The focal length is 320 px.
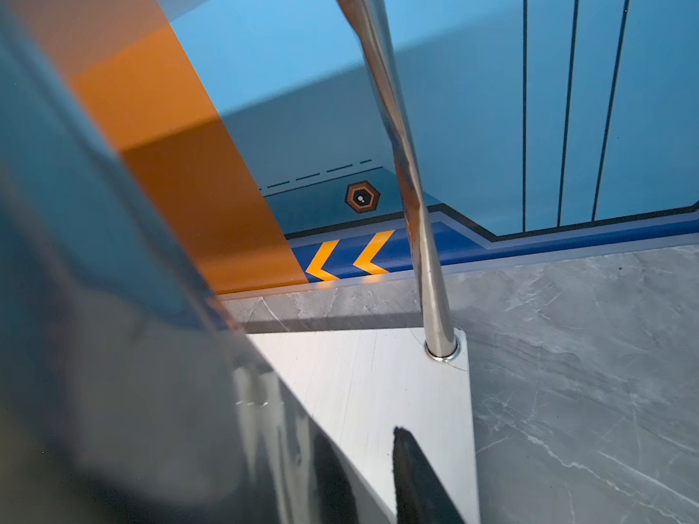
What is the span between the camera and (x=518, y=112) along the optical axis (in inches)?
13.06

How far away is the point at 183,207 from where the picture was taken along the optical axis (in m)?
0.483

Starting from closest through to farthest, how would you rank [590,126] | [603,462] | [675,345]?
[603,462], [675,345], [590,126]

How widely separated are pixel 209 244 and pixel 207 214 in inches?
2.42

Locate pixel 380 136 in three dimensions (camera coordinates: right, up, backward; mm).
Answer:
(34, 133, -367)

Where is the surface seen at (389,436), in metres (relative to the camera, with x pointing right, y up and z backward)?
(0.024, -0.103, -0.206)

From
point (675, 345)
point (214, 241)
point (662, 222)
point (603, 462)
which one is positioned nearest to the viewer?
point (603, 462)

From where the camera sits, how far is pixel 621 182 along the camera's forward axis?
36.2 centimetres

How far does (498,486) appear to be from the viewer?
26.4 cm

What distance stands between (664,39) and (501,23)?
0.132m

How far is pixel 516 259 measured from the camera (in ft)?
1.407

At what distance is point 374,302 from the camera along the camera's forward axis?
0.442 meters

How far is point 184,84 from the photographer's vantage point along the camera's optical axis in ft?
1.180

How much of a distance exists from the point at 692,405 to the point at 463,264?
0.243 meters

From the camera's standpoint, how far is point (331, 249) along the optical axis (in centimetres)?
49.3

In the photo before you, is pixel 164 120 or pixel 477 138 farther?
pixel 164 120

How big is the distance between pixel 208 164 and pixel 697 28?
0.498 metres

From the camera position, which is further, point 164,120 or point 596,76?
point 164,120

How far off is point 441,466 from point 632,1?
0.377 meters

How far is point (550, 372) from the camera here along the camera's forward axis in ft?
1.017

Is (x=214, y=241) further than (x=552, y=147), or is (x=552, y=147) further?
(x=214, y=241)

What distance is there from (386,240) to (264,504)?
408 mm

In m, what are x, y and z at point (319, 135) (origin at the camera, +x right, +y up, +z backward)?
(-0.036, 0.139, -0.377)
